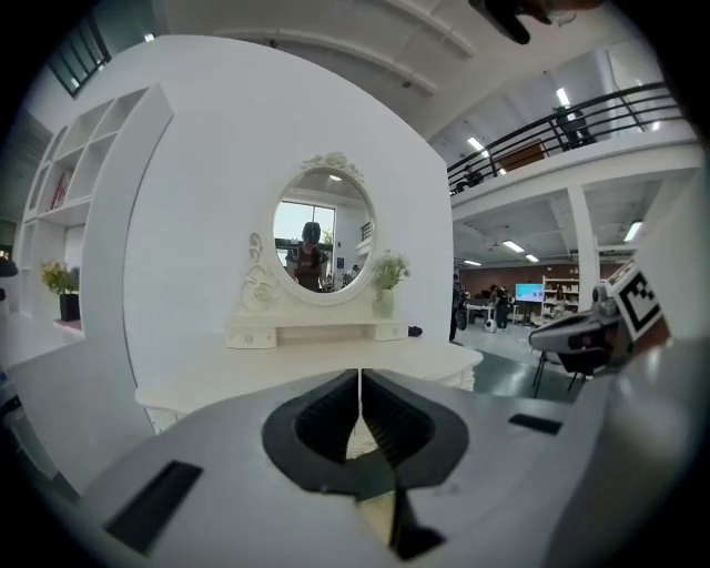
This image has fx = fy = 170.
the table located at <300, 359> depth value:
46 cm.
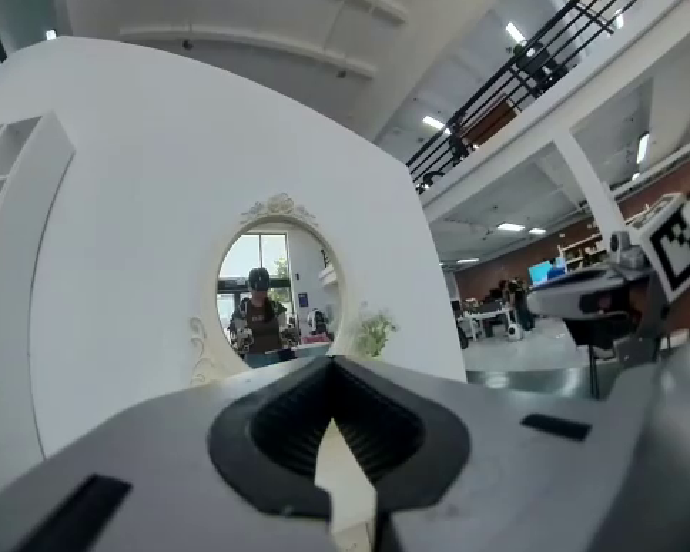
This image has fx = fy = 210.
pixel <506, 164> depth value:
212 cm.
